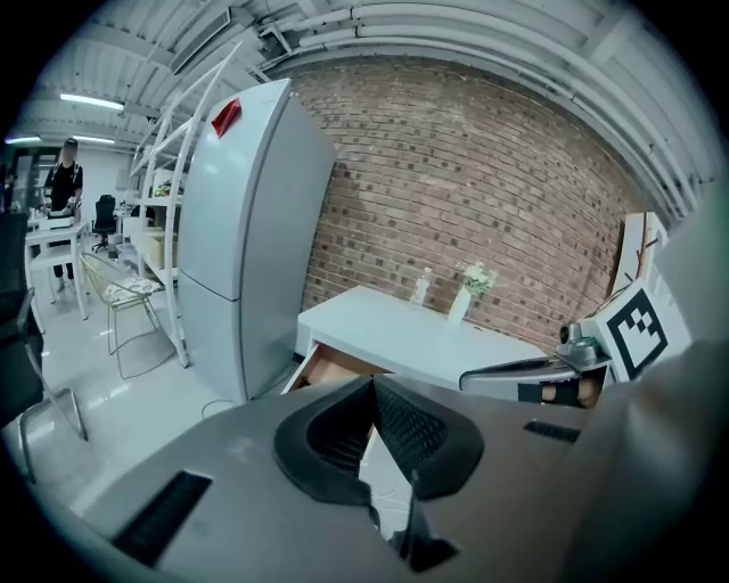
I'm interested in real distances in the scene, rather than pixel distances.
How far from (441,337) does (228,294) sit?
0.830 meters

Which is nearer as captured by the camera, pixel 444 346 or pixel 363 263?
pixel 444 346

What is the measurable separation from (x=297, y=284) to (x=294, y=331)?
36.0 cm

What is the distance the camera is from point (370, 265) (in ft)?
3.307

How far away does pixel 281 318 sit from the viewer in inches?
36.22

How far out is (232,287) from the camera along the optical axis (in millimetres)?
534

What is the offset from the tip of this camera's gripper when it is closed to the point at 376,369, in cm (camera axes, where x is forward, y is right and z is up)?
(46.3, 2.4, -22.3)

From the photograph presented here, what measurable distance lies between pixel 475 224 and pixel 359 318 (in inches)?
31.71

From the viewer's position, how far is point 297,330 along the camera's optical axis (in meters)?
1.152

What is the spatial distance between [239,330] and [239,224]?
0.428 metres

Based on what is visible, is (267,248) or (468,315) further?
(468,315)

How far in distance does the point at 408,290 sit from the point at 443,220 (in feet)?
1.461

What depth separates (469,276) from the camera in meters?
0.740

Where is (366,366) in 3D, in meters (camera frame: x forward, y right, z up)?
(0.593, -0.004, -0.272)

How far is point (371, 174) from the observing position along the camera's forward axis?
901 mm

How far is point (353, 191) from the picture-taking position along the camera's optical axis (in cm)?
94.6

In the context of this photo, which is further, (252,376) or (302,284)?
(302,284)

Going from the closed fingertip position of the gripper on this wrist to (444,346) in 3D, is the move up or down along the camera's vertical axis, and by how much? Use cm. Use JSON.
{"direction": "down", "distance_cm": 14.7}

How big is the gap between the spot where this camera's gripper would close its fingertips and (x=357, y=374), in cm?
57.0

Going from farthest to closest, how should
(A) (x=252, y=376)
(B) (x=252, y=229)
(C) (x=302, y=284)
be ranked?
(C) (x=302, y=284), (A) (x=252, y=376), (B) (x=252, y=229)

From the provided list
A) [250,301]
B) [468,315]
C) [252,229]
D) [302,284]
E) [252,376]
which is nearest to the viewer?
[252,229]

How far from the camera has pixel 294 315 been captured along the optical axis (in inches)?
41.79

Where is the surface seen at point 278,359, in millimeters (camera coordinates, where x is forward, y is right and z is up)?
(990, -569, -439)

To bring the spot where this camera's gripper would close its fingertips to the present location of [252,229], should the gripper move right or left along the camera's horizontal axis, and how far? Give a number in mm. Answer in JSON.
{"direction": "left", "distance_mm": 425}

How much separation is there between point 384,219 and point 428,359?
2.544 feet

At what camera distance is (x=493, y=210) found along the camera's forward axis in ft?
2.553

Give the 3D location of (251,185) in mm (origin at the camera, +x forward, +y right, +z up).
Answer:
(451, -383, 351)
